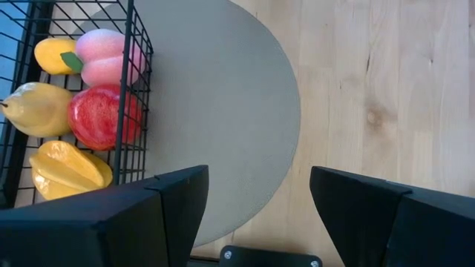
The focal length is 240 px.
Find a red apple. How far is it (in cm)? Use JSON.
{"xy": [93, 108], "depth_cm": 27.9}
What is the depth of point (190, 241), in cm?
8.3
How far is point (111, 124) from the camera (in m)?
0.283
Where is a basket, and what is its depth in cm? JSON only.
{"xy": [37, 19], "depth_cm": 34.7}
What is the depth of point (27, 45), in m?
0.351
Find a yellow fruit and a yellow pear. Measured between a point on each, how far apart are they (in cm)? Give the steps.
Yellow fruit: at (52, 47), depth ~ 31.0 cm
Yellow pear: at (35, 106), depth ~ 28.5 cm
Gap in the image plane ~ 8.1 cm
Depth gap = 31.0 - 28.5 = 2.5 cm
Total distance = sqrt(gap in the image plane**2 + depth gap**2) = sqrt(8.1**2 + 2.5**2) = 8.5 cm
